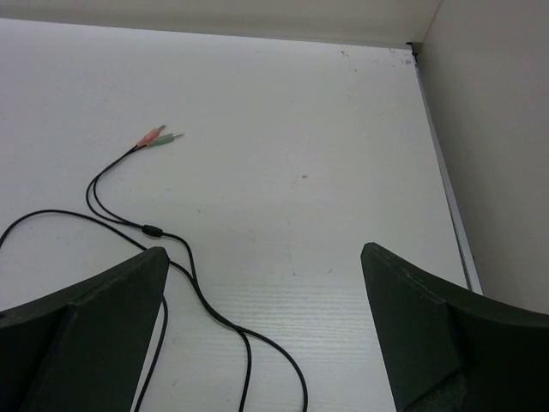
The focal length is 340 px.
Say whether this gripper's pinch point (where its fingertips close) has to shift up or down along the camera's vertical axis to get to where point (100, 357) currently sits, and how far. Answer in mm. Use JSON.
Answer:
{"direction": "down", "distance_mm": 22}

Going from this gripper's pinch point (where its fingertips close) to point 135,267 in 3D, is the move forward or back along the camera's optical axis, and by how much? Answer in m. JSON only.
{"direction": "back", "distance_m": 0.033}

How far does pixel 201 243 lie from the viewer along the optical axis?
1.162 ft

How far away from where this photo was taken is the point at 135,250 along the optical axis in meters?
0.346

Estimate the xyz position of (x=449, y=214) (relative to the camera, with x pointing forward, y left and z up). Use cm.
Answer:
(39.3, -20.3, -0.7)

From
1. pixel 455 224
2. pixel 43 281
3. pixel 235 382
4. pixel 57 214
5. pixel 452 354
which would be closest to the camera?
pixel 452 354

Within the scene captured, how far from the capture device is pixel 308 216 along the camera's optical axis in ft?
1.237

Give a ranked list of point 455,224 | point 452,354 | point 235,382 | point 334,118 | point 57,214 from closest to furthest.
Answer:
point 452,354 < point 235,382 < point 57,214 < point 455,224 < point 334,118

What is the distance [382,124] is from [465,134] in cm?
10.6

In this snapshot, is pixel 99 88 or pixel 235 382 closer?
pixel 235 382

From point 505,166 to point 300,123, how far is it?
0.242 metres

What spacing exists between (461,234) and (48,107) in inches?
21.27

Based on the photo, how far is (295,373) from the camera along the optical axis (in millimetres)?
296

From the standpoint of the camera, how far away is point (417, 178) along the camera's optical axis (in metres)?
0.413

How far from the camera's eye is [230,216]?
371mm

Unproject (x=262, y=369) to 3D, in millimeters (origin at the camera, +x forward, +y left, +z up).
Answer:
(296, 12, -141)

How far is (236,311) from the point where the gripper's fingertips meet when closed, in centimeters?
19.1

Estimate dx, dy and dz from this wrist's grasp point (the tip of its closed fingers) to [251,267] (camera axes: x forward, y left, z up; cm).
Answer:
(19.5, 2.0, -4.0)

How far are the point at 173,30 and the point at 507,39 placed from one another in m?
0.476

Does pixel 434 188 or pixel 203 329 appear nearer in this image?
pixel 203 329

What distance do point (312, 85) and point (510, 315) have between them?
0.462m

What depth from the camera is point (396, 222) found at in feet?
1.247

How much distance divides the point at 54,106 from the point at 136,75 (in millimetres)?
114

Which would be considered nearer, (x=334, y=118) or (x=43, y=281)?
(x=43, y=281)

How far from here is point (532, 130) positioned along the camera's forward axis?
0.328 metres

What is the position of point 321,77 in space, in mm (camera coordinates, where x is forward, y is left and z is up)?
(497, -66, 192)

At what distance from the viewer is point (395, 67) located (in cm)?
51.9
